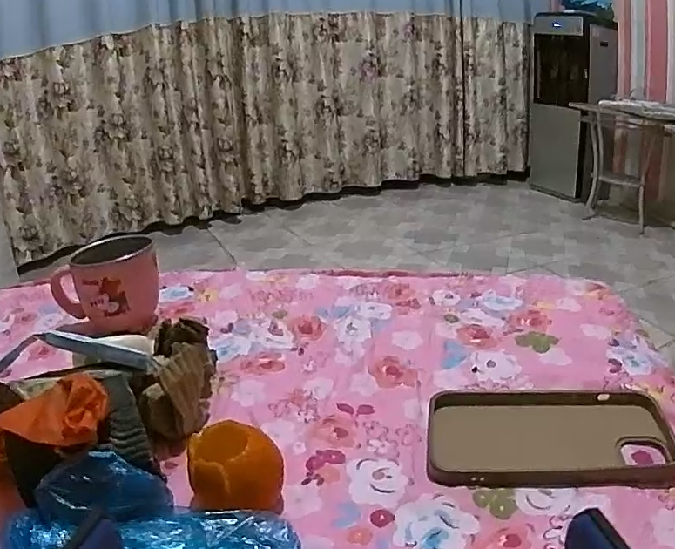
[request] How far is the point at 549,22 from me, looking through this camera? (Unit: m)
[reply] 2.49 m
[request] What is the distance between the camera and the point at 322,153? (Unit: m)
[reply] 2.64 m
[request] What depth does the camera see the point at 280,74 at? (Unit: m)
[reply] 2.41 m
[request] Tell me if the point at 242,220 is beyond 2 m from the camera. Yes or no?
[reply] yes
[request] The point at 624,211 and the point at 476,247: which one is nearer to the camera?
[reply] the point at 476,247
